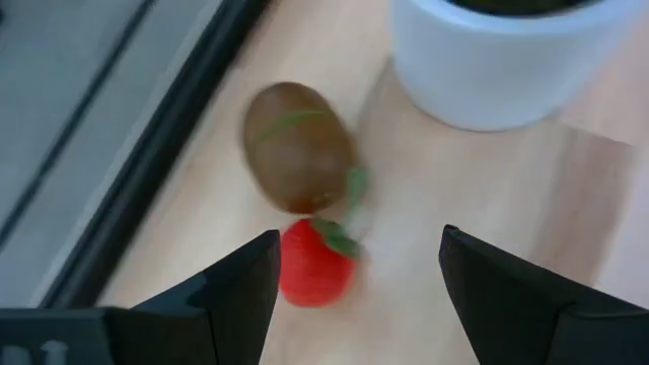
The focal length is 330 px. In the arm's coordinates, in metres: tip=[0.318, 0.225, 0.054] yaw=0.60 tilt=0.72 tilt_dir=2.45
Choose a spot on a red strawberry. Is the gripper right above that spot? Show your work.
Red strawberry: at (318, 249)
Spot straight below the gripper: (376, 261)
Error right in the image ≈ -0.021 m
Error up in the image ≈ 0.002 m
Image right, in the arm's axes = (cos(yaw), sin(yaw)) = (cos(0.60), sin(0.60)) = (0.825, 0.565)
Image up, in the arm's axes = (-sin(yaw), cos(yaw)) = (-0.565, 0.825)
Move = error right × image right + error up × image up = -0.021 × (0.825, 0.565) + 0.002 × (-0.565, 0.825) = (-0.018, -0.010) m
New position = tip + move = (0.318, 0.225) + (-0.018, -0.010) = (0.300, 0.215) m
Distance to move = √((-0.018)² + (-0.010)²) = 0.021 m
Lined up (within 0.02 m)? 0.021 ≥ 0.02, so no
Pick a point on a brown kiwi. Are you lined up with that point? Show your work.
Brown kiwi: at (298, 143)
Spot straight below the gripper: (376, 261)
Error right in the image ≈ -0.026 m
Error up in the image ≈ 0.046 m
Image right, in the arm's axes = (cos(yaw), sin(yaw)) = (cos(0.60), sin(0.60)) = (0.825, 0.565)
Image up, in the arm's axes = (-sin(yaw), cos(yaw)) = (-0.565, 0.825)
Move = error right × image right + error up × image up = -0.026 × (0.825, 0.565) + 0.046 × (-0.565, 0.825) = (-0.047, 0.023) m
New position = tip + move = (0.318, 0.225) + (-0.047, 0.023) = (0.271, 0.248) m
Distance to move = √((-0.047)² + 0.023²) = 0.052 m
Lined up (within 0.02 m)? 0.052 ≥ 0.02, so no
